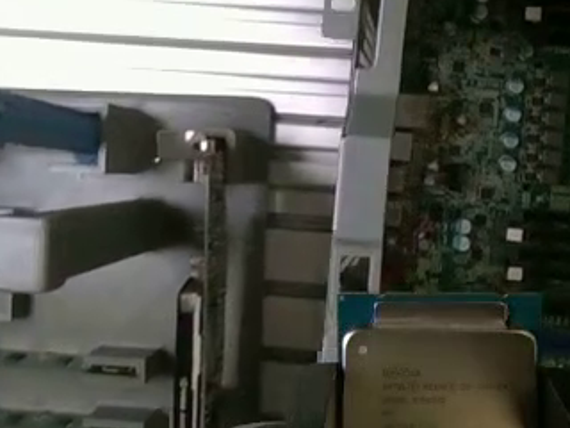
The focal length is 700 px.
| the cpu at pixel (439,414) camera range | 13 centimeters. |
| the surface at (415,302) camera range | 14 centimeters. |
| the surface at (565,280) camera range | 37 centimeters. |
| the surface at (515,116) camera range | 36 centimeters. |
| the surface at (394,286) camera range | 37 centimeters. |
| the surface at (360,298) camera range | 15 centimeters. |
